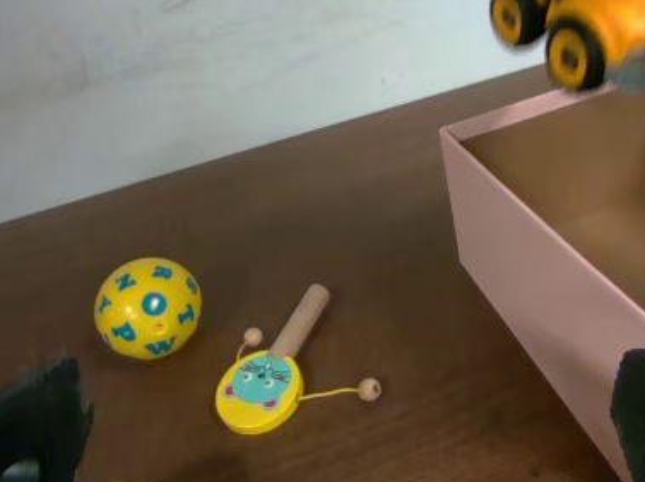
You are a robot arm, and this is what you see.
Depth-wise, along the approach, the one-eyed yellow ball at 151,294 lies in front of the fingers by 19.8 centimetres.
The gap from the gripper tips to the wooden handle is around 25.8 centimetres.
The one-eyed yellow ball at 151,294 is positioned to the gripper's left.
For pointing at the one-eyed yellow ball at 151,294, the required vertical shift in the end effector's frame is down.
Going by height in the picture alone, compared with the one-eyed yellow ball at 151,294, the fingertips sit lower.
